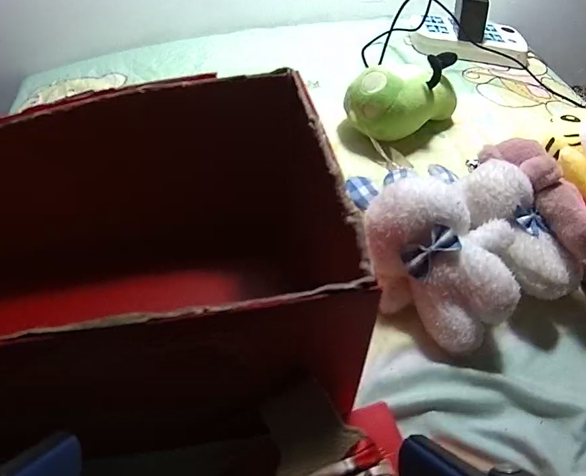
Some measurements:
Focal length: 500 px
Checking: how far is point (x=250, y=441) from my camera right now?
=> 267 millimetres.
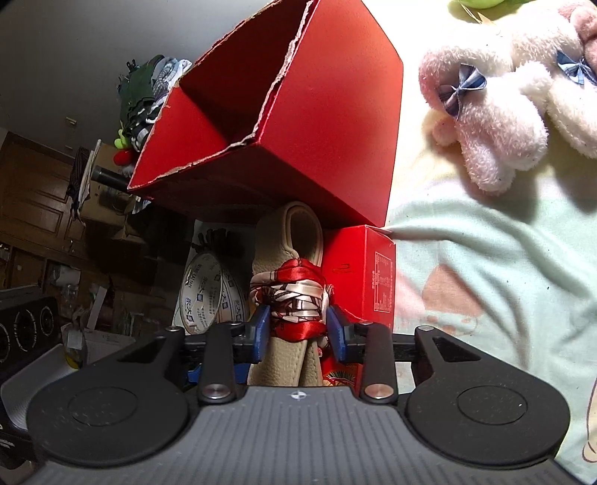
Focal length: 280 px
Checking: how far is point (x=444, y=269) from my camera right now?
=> 164 millimetres.
